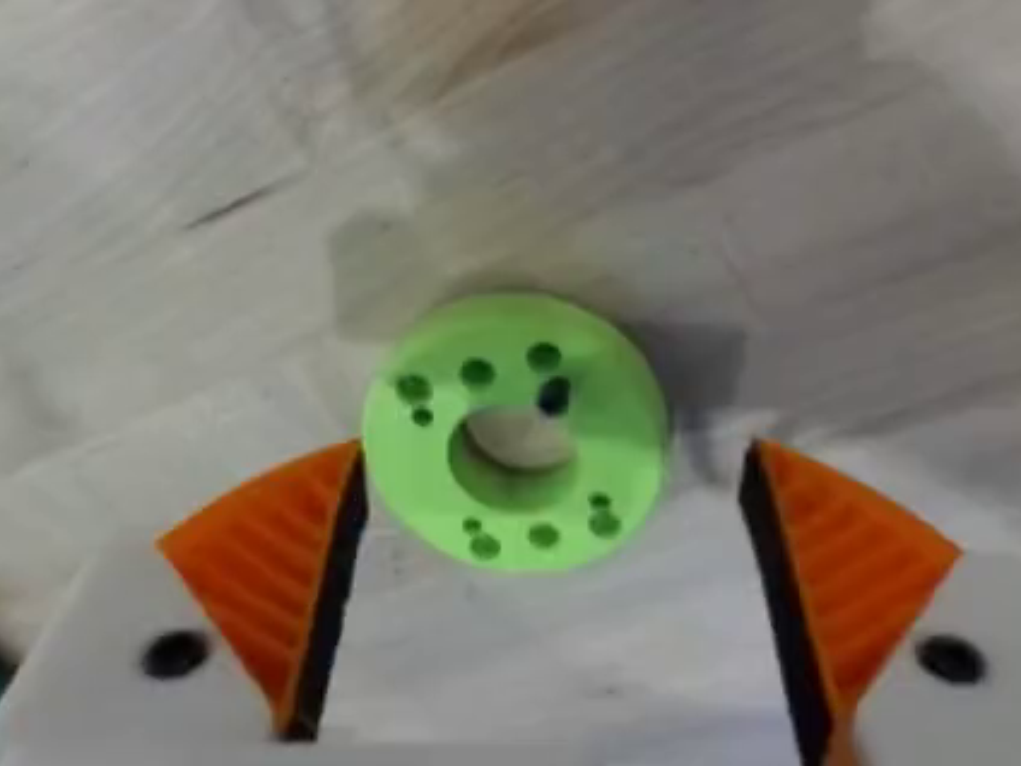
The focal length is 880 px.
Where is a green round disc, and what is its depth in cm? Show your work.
Location: (516, 519)
Endpoints: (362, 432), (668, 432)
Size in the image = 668 - 362 = 306 px
Actual size ≈ 8.7 cm
Distance from the camera = focal length · actual size / size in the image = 880 · 8.7 / 306 = 25.0 cm
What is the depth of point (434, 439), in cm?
24.9
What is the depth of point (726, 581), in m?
0.293
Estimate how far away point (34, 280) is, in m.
0.262
